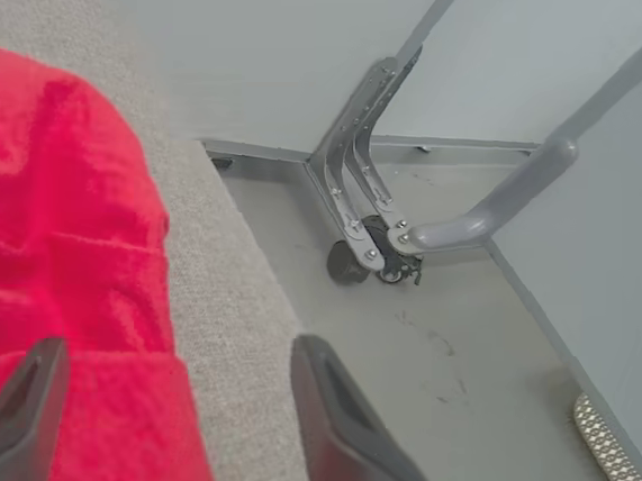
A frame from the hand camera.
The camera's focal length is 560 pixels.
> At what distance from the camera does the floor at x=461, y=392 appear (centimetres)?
78.9 centimetres
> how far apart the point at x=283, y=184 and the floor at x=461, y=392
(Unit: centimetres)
38.7 centimetres
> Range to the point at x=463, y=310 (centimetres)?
91.3 centimetres
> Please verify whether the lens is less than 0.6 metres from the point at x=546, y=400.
nope
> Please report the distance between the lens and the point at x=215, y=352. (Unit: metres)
0.158 metres
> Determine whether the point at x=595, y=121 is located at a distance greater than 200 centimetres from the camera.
nope
